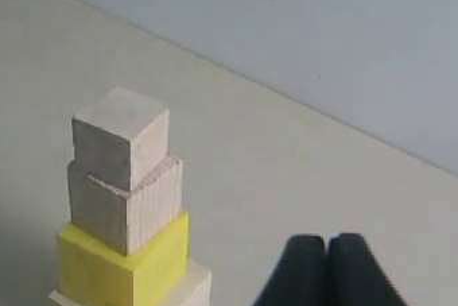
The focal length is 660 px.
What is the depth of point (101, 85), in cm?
80.7
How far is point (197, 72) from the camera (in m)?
0.862
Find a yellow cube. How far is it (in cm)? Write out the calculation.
Position in the image: (119, 286)
Edges: (60, 281), (184, 267)
Span in pixels = √((184 - 60)² + (281 - 267)²) = 125 px
Real span ≈ 8.2 cm
Depth = focal length · real span / span in pixels = 660 · 8.2 / 125 = 43.3 cm
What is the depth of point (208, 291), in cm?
50.3
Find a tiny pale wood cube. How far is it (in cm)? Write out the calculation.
Position in the image: (119, 132)
Edges: (75, 114), (163, 158)
Span in pixels = √((163 - 75)² + (158 - 114)²) = 98 px
Real span ≈ 5.9 cm
Depth = focal length · real span / span in pixels = 660 · 5.9 / 98 = 39.7 cm
